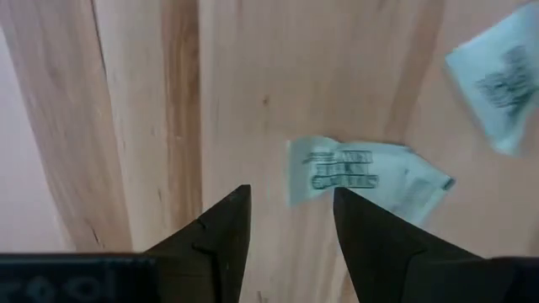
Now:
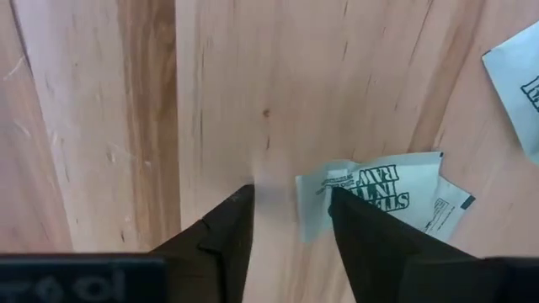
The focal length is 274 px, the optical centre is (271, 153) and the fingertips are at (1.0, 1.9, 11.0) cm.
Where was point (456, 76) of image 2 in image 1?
[422, 74]
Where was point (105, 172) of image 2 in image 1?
[150, 145]
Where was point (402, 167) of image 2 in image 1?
[376, 153]
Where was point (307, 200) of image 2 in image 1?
[295, 167]
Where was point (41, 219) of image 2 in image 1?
[106, 179]
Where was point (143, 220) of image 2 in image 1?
[174, 182]
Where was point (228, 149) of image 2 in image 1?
[237, 128]
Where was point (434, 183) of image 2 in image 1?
[401, 170]
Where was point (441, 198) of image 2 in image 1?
[419, 177]
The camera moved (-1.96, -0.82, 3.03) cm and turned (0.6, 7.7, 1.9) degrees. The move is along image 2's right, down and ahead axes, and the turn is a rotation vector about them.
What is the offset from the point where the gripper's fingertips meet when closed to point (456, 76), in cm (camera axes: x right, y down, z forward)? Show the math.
Match in image 1: (422, 74)
Lens distortion: small
Without the rotation = (422, 74) rotated by (-0.6, -7.7, -1.9) degrees = (374, 78)
Parallax in x = 374 - 456 = -82 px
Pixels from centre = 374 - 271 = 103 px
Depth = (focal length × move right - pixels from centre × move ahead) / parallax = (274 × (-1.96) - 103 × 3.03) / (-82) = (-537.04 - 312.09) / (-82) = -849.13 / (-82) = 10.4 cm
Right of the camera = (x - centre x) × depth / focal length = (456 - 271) × 10.4 / 274 = 7.0 cm
Down from the camera = (y - centre y) × depth / focal length = (76 - 153) × 10.4 / 274 = -2.9 cm
From the fingertips = (right, down, depth) - fingertips = (7.0, -2.9, 10.4) - (1.0, 1.9, 11.0) = (6.0, -4.8, -0.6) cm
Between the fingers? no
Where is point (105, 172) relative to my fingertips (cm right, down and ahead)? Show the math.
Match in image 1: (150, 145)
Lens distortion: small
Without the rotation = (150, 145) rotated by (-0.6, -7.7, -1.9) degrees = (103, 152)
Parallax in y = 152 - 172 = -20 px
Pixels from centre = 152 - 153 = -1 px
Depth = (focal length × move down - pixels from centre × move ahead) / parallax = (274 × (-0.82) - (-1) × 3.03) / (-20) = (-224.68 - (-3.03)) / (-20) = -221.65 / (-20) = 11.1 cm
Right of the camera = (x - centre x) × depth / focal length = (105 - 271) × 11.1 / 274 = -6.7 cm
Down from the camera = (y - centre y) × depth / focal length = (172 - 153) × 11.1 / 274 = 0.8 cm
From the fingertips = (right, down, depth) - fingertips = (-6.7, 0.8, 11.1) - (1.0, 1.9, 11.0) = (-7.7, -1.1, 0.1) cm
Between the fingers? no
